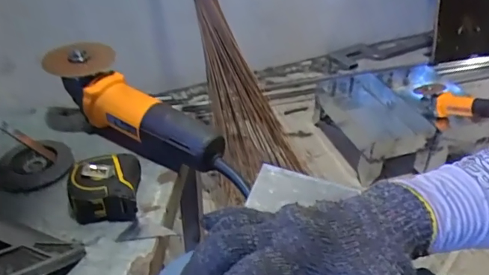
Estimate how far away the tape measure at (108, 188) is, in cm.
52.4
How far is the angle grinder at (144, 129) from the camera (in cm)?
60.0
